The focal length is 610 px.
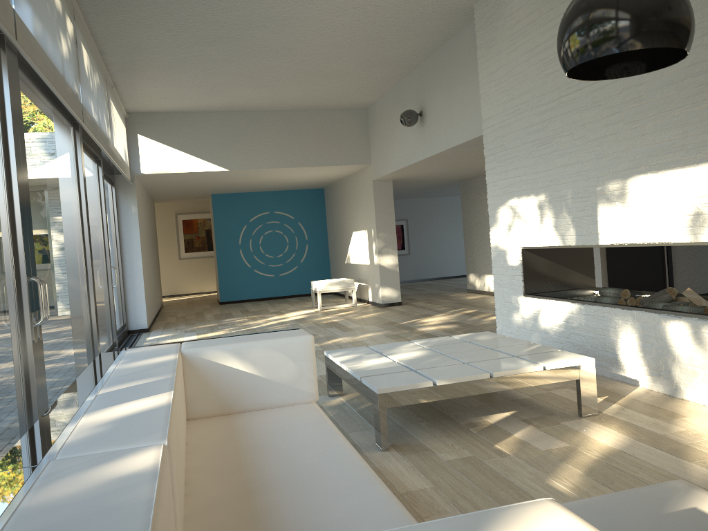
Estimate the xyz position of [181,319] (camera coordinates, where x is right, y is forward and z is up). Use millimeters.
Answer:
(-2812, 9994, -1002)

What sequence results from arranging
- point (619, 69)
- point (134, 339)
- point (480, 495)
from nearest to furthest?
point (619, 69) < point (480, 495) < point (134, 339)

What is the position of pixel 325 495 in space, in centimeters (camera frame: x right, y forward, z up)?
(-7, 159, -62)

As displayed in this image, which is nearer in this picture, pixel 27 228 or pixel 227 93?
pixel 27 228

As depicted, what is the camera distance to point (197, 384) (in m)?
2.42

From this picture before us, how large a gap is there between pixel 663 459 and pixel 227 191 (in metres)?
10.1

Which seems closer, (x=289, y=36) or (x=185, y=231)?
(x=289, y=36)

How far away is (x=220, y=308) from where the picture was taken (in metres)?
11.3

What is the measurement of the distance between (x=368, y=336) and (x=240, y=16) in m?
3.43

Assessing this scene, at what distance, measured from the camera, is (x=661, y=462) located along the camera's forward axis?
258 cm

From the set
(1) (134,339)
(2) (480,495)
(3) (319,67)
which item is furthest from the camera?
(1) (134,339)

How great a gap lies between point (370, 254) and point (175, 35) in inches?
196

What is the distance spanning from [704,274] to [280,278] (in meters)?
7.59

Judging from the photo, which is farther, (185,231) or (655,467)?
(185,231)

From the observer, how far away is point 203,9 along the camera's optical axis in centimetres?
509

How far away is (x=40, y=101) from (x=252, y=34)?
102 inches

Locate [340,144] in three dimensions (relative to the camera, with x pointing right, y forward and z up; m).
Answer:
(-0.20, 9.24, 1.70)

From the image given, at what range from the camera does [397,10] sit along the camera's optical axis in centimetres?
546

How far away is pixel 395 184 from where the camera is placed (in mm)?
10309

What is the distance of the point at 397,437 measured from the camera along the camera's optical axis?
3170mm

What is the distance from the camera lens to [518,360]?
133 inches

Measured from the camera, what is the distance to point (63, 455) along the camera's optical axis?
119cm

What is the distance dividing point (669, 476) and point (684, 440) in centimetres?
46
